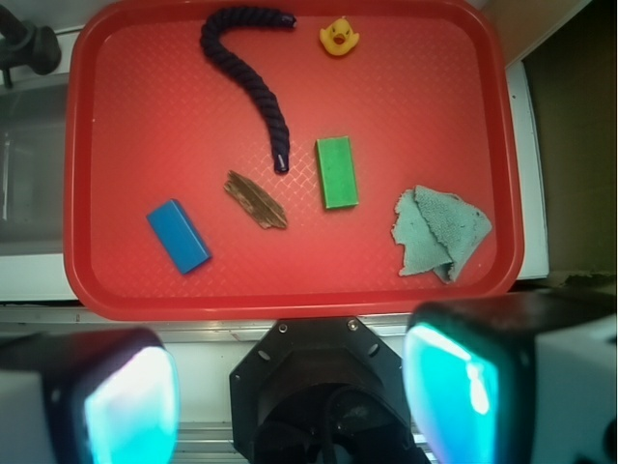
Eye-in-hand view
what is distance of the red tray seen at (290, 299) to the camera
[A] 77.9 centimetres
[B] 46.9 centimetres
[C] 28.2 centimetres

[C]

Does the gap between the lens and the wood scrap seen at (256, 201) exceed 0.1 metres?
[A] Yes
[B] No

[A]

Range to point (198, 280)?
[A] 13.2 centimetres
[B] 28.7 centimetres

[B]

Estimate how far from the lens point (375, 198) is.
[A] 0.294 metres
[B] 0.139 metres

[A]

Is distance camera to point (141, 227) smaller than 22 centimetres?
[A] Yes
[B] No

[B]

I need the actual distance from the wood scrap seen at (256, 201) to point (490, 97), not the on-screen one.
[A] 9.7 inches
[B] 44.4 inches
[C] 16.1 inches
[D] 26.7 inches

[A]

